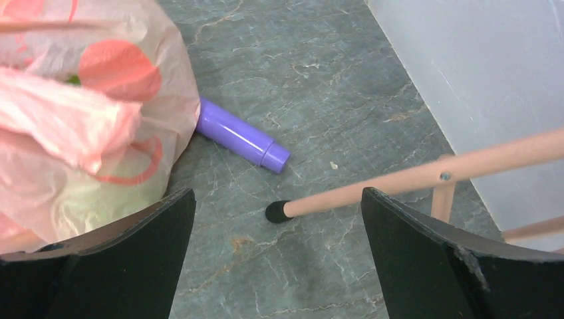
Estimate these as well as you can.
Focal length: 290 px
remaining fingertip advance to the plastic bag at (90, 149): 1.3cm
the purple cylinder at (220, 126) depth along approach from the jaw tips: 11.8cm
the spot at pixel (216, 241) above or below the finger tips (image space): below
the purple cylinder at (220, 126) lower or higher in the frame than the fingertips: higher
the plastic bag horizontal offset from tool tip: 9.4cm left
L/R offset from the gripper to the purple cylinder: 5.7cm left
